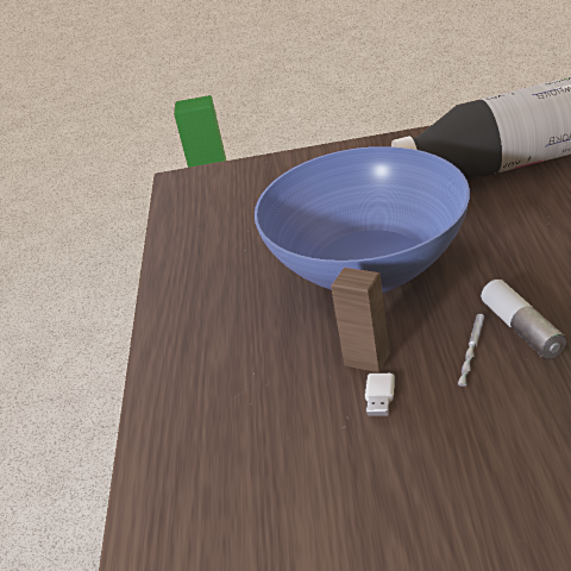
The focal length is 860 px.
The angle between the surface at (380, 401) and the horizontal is 2°.
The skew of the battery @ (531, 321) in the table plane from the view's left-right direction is 68°.
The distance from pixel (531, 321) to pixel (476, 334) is 3.5 cm.
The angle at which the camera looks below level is 36°.
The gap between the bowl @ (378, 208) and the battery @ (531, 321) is 3.5 cm.
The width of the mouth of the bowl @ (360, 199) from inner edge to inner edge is 14.2 cm.
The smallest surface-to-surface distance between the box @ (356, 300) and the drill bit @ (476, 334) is 4.7 cm.
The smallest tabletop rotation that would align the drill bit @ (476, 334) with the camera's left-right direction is 70°.
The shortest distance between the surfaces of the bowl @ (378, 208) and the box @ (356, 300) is 1.3 cm.
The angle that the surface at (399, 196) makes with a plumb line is 38°.
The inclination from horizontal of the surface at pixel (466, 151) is 78°.
